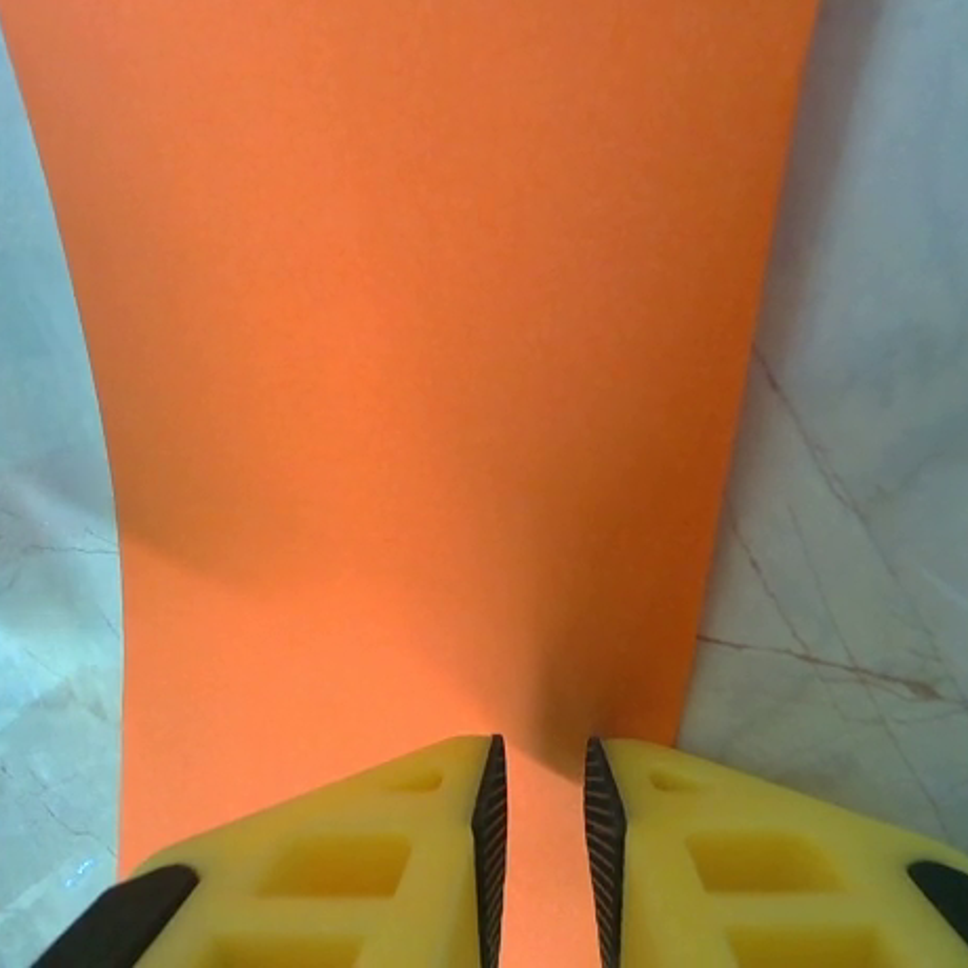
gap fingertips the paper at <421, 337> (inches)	2.0
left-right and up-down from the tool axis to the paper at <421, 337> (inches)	0.5 to the left; 1.8 up
